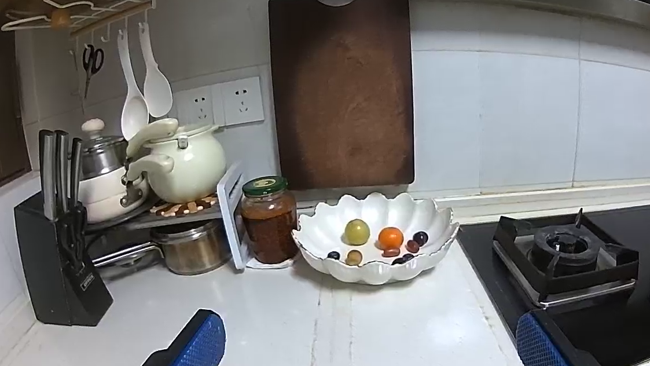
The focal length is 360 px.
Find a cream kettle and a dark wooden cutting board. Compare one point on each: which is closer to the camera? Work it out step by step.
Cream kettle: at (184, 165), depth ≈ 55.3 cm
Dark wooden cutting board: at (343, 90), depth ≈ 64.5 cm
Comparison: 55.3 < 64.5
Answer: cream kettle
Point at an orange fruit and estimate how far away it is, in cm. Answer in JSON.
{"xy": [390, 238], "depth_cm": 63.0}
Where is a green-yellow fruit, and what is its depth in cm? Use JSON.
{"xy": [357, 230], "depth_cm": 65.5}
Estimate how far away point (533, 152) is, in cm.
73.7
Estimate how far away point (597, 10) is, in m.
0.53
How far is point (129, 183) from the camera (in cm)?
55.5
